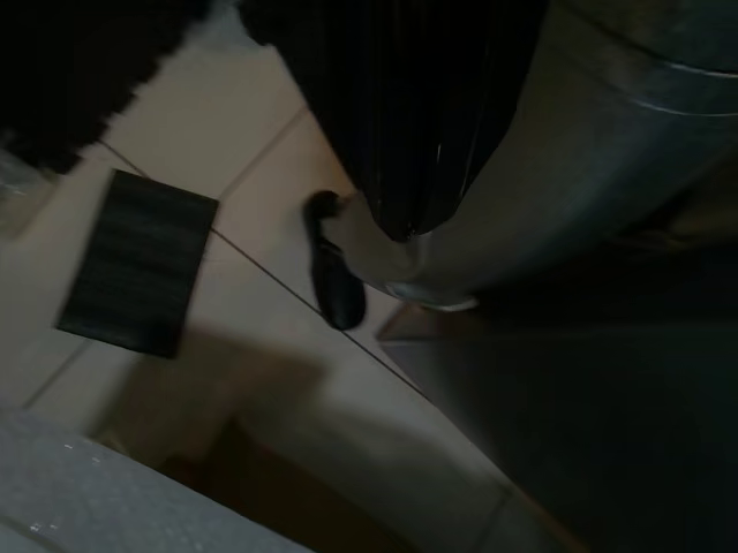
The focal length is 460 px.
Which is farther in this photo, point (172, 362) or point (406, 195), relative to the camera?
point (172, 362)

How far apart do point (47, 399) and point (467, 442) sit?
537 mm

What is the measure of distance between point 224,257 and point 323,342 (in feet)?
0.556

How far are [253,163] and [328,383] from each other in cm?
30.7

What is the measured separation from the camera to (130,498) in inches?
8.52

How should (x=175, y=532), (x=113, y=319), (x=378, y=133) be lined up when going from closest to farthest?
(x=378, y=133) < (x=175, y=532) < (x=113, y=319)

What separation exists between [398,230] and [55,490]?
0.225 metres

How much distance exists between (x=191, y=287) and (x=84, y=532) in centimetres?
38.2

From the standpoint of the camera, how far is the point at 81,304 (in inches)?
20.62

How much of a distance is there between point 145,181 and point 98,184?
0.182 feet

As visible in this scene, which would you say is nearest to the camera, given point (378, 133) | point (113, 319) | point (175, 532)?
point (378, 133)

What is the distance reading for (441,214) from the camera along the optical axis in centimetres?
9.2

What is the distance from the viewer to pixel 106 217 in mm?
540

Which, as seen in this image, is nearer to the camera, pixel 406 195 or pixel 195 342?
pixel 406 195

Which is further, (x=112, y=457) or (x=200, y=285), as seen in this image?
(x=200, y=285)

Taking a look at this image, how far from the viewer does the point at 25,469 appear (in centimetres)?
21.9

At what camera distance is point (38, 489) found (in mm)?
215

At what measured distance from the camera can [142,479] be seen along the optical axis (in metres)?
0.220

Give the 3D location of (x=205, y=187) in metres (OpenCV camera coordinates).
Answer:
(-0.214, -0.124, 0.589)

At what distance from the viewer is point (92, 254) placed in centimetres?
53.3

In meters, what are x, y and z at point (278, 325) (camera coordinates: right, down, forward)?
(-0.120, 0.054, 0.592)

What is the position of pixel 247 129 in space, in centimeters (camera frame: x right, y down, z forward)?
(-16.5, -20.5, 60.6)

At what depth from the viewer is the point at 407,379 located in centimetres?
63.3
